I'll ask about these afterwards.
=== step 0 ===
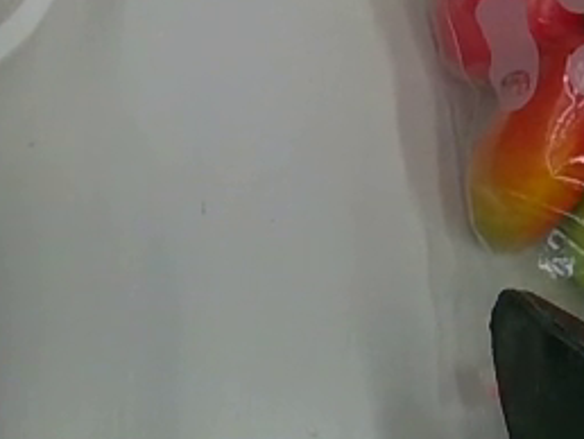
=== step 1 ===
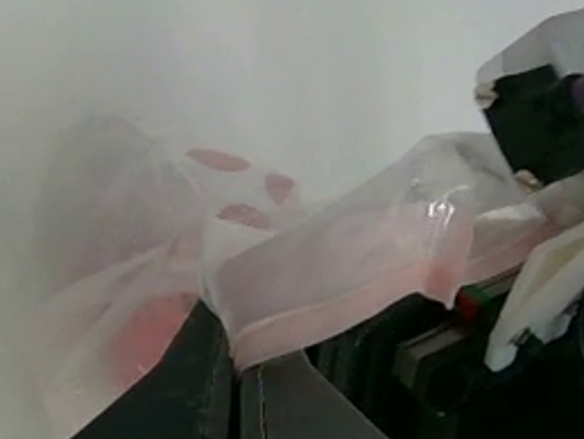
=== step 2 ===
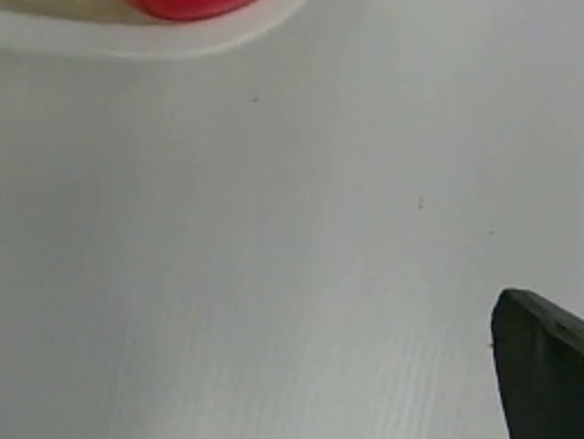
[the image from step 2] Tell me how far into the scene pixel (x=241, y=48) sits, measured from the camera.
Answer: roughly 382 mm
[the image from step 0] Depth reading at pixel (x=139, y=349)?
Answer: roughly 393 mm
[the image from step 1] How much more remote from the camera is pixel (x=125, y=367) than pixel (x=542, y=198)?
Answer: roughly 177 mm
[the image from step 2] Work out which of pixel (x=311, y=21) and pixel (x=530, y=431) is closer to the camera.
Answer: pixel (x=530, y=431)
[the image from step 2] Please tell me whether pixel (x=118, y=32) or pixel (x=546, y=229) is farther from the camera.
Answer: pixel (x=546, y=229)
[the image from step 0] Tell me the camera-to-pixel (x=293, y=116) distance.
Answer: roughly 453 mm
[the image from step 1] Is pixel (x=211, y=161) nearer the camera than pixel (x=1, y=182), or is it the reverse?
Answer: pixel (x=1, y=182)
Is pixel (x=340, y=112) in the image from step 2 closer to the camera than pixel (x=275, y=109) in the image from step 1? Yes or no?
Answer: yes
